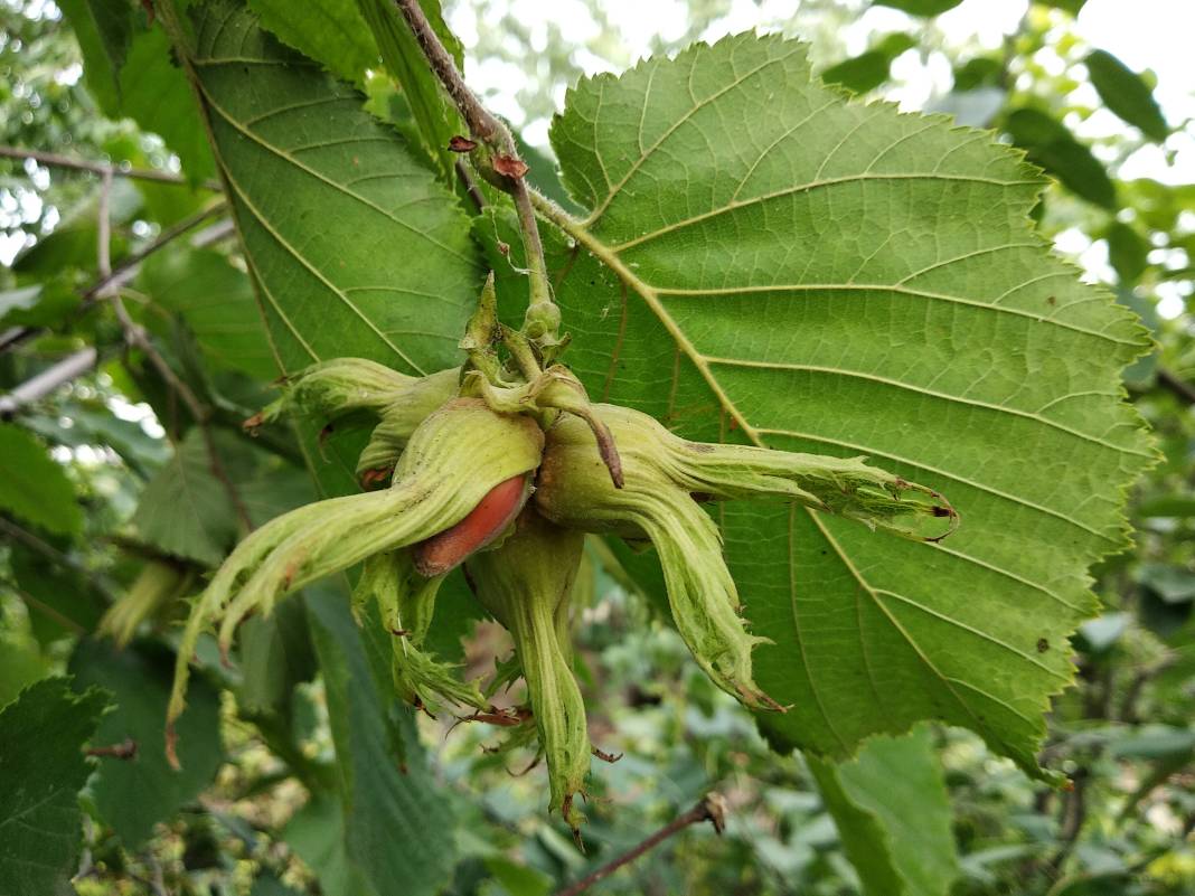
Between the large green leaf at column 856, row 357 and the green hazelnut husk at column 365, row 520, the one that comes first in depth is the green hazelnut husk.
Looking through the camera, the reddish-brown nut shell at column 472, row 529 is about 146 millimeters away.
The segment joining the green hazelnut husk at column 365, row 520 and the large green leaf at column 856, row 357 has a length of 83 millimeters.
